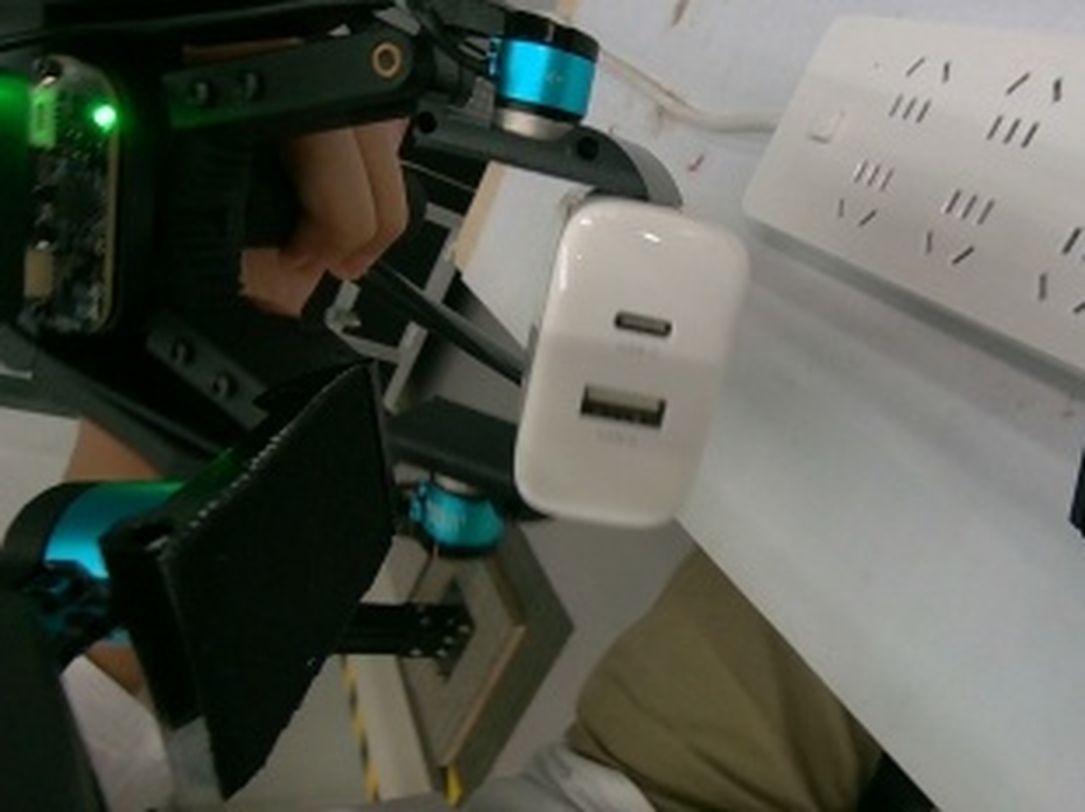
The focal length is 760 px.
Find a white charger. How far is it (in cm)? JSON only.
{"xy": [635, 334], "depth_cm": 11.3}
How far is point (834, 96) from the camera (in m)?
0.289
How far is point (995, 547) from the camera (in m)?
0.233
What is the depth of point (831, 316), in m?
0.302
